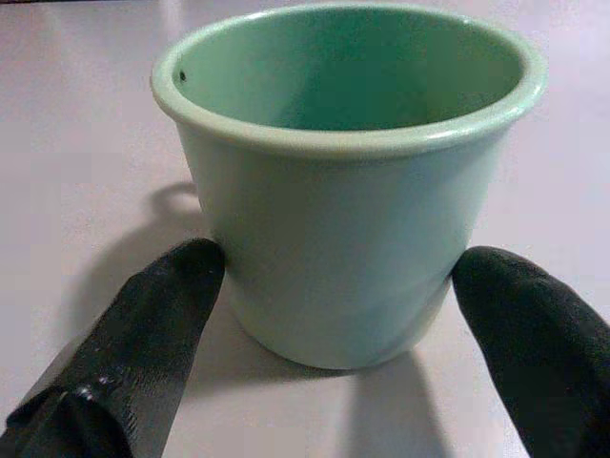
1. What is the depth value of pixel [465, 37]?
3.8 inches or so.
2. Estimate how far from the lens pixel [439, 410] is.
Depth: 4.2 inches.
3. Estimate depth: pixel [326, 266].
About 3.2 inches.
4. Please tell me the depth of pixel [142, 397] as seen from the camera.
It's roughly 2.5 inches from the lens.
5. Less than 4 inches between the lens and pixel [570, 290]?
Yep.
